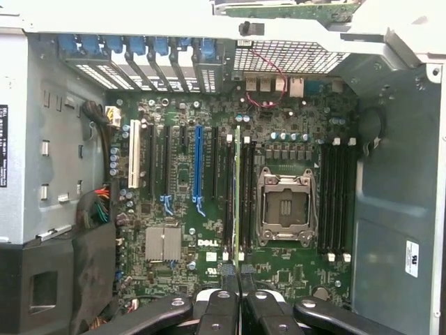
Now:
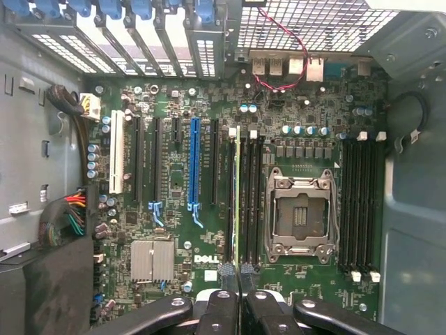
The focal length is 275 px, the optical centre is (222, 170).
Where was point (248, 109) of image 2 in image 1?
[242, 119]
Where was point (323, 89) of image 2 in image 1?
[304, 103]
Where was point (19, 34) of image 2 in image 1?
[66, 64]
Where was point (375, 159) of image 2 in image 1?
[349, 160]
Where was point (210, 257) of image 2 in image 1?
[210, 241]
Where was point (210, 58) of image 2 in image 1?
[211, 80]
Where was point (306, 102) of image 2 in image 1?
[291, 113]
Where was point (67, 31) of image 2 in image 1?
[103, 63]
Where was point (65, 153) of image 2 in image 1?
[93, 155]
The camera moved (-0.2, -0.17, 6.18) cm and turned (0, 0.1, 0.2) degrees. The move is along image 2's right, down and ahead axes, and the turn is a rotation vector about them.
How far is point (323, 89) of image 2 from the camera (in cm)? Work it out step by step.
Match in image 1: (304, 103)
Lens distortion: small
Corrected for the turn = (304, 103) rotated by (0, -0.1, -0.2) degrees = (303, 103)
Shift in x = 303 - 323 = -20 px
Pixels from centre = 303 - 222 = 81 px
Depth = (focal length * move right - pixels from centre * move ahead) / shift = (275 * (-0.2) - 81 * 6.18) / (-20) = (-55 - 500.58) / (-20) = -555.58 / (-20) = 27.8 cm
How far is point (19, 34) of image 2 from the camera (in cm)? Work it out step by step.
Match in image 1: (66, 64)
Lens distortion: small
Corrected for the turn = (66, 64) rotated by (0, -0.1, -0.2) degrees = (65, 64)
Shift in x = 65 - 19 = 46 px
Pixels from centre = 65 - 222 = -157 px
Depth = (focal length * move right - pixels from centre * move ahead) / shift = (275 * (-0.2) - (-157) * 6.18) / 46 = (-55 - (-970.26)) / 46 = 915.26 / 46 = 19.9 cm
